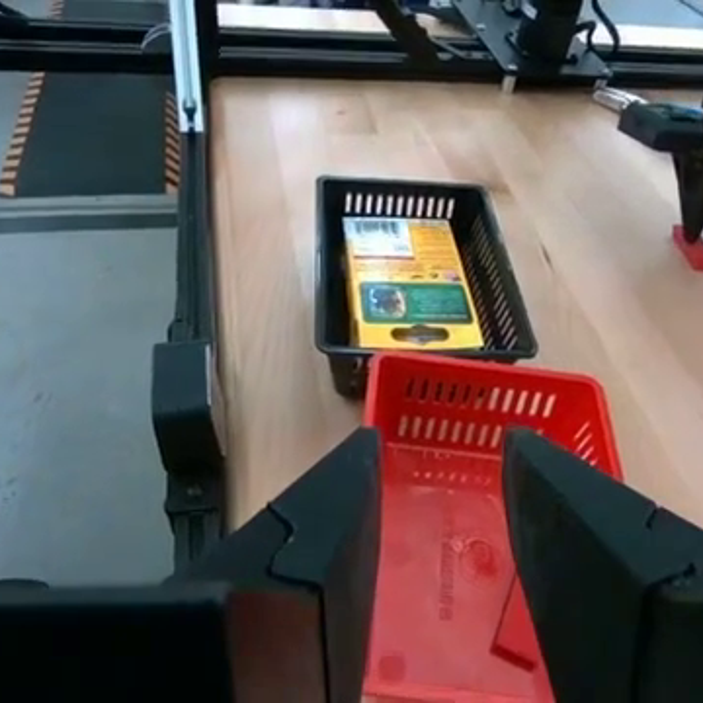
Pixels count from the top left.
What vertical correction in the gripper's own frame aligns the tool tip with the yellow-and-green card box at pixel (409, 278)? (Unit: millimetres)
39 mm down
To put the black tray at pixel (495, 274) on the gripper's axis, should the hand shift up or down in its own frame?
Down
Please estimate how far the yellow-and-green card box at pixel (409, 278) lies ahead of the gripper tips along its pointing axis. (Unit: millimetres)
275 mm
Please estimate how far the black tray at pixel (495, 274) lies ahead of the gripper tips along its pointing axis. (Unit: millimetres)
274 mm
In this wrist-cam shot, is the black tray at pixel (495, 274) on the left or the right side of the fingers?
Right
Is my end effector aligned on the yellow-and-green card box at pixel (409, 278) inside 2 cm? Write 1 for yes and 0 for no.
0
